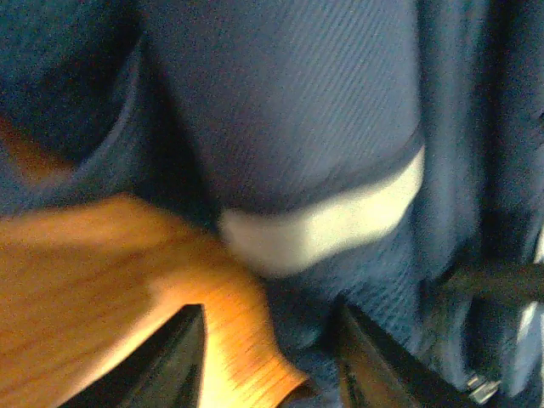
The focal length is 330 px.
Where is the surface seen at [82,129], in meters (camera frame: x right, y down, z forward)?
(-0.049, -0.020, 0.087)

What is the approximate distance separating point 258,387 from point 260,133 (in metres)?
0.115

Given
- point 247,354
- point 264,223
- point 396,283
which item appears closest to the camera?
point 264,223

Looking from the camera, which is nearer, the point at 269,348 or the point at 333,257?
the point at 333,257

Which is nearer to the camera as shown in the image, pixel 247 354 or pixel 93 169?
pixel 93 169

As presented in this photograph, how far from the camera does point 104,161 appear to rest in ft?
0.277

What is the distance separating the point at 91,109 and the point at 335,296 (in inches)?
3.24

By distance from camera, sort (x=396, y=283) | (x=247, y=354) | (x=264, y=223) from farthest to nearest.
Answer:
(x=247, y=354)
(x=396, y=283)
(x=264, y=223)

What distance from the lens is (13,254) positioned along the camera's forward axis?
79 millimetres

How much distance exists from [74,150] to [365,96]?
7.4 cm

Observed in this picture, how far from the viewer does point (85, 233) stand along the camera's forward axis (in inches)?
3.57

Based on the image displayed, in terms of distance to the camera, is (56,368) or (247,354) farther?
(247,354)

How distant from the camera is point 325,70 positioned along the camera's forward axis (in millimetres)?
61

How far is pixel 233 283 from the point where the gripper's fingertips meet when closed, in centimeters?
3.7

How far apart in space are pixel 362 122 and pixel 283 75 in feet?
0.065

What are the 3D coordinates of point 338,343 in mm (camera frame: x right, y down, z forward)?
(21, 41, 99)

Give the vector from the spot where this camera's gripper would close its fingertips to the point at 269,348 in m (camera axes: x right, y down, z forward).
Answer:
(0.000, 0.027, 0.047)

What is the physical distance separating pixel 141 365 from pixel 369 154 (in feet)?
0.202

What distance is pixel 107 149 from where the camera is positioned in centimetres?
8.3

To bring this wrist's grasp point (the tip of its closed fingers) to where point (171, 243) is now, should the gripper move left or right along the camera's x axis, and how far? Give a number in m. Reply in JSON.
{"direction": "left", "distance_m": 0.033}

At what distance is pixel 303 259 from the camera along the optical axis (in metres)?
0.079

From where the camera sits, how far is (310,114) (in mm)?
63

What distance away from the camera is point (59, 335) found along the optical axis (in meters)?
0.085

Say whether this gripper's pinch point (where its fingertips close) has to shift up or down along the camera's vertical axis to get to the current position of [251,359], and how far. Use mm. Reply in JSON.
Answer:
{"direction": "down", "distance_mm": 28}

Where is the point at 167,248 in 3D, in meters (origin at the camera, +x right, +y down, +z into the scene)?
(-0.033, 0.014, 0.108)

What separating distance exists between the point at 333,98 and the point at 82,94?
0.215 ft

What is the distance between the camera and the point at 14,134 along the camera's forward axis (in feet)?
0.260
